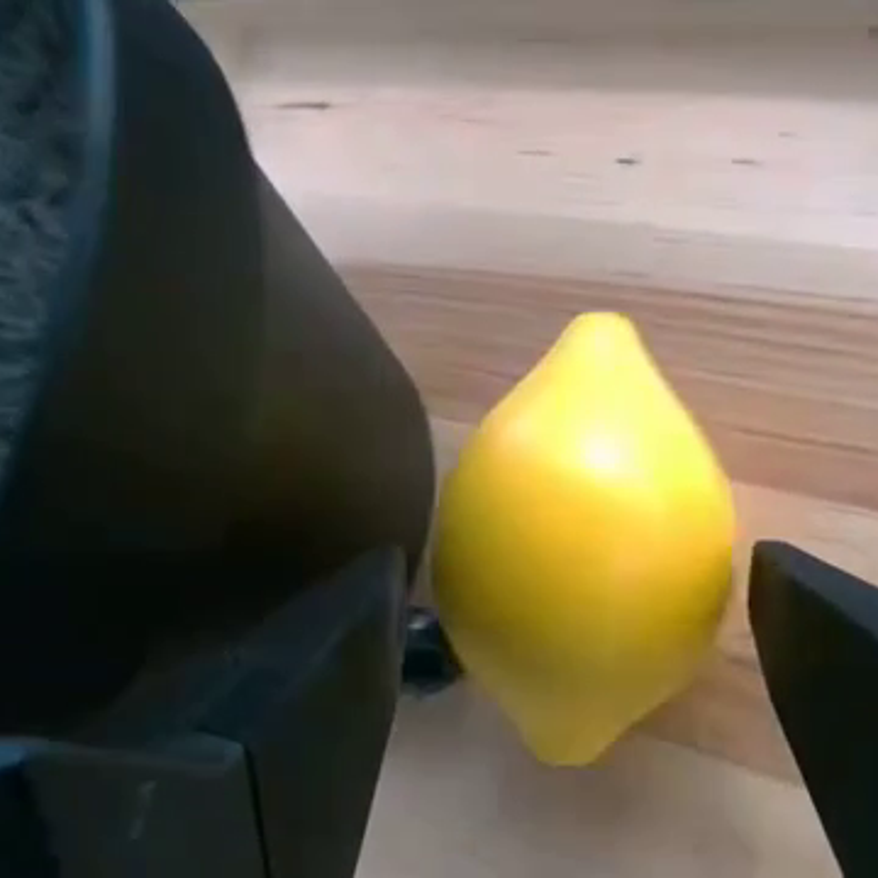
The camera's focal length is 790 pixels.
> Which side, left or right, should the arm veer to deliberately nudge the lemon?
right
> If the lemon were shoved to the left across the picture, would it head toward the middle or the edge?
the middle
